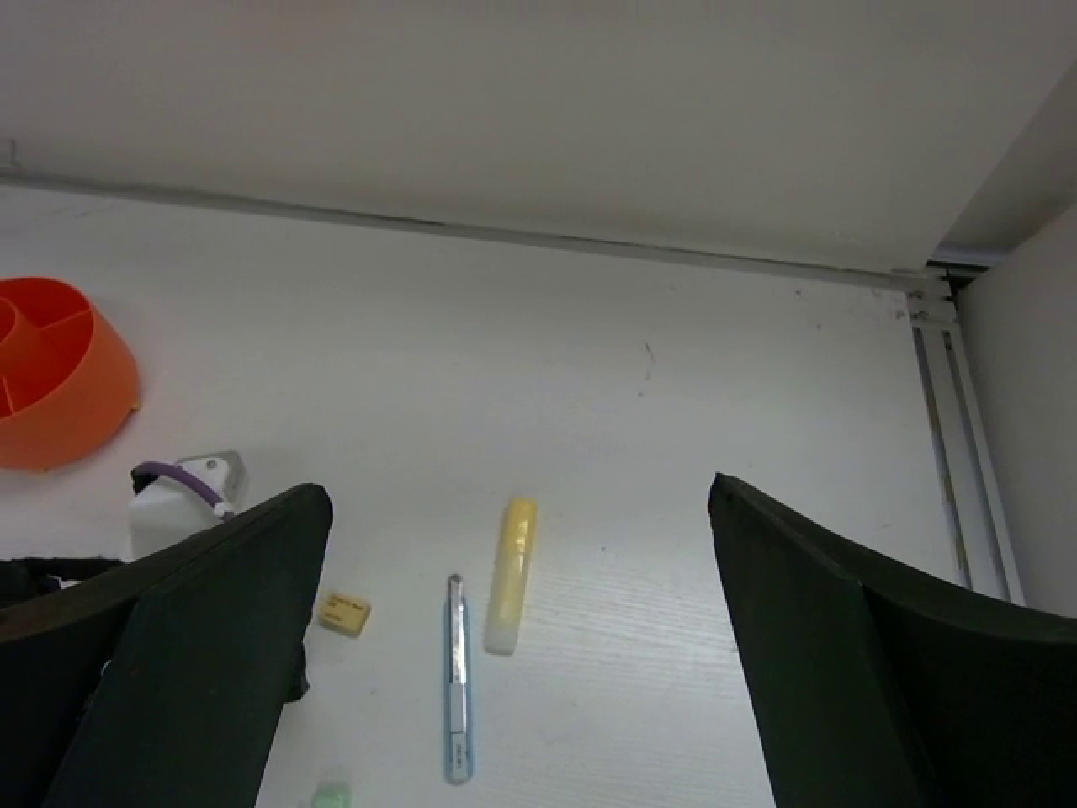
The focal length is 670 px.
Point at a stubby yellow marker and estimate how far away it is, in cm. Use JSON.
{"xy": [510, 573], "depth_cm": 51.4}
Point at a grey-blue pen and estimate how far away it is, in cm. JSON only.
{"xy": [456, 674], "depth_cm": 47.9}
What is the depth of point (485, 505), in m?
0.557
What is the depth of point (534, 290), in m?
0.681
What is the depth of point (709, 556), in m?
0.538
